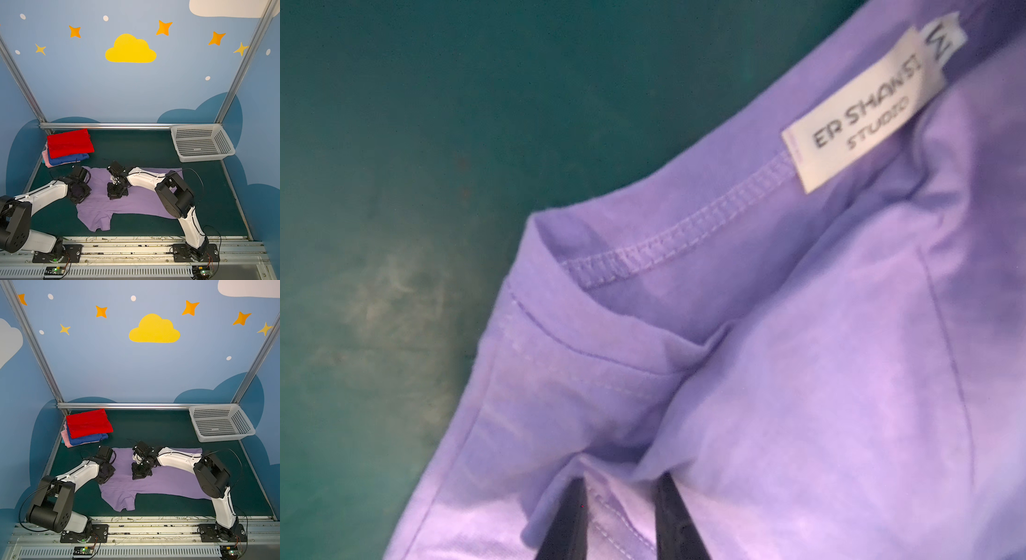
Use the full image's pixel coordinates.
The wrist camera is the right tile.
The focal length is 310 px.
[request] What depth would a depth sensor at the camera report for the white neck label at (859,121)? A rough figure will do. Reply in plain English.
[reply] In camera coordinates, the white neck label at (859,121) has a depth of 7 cm.
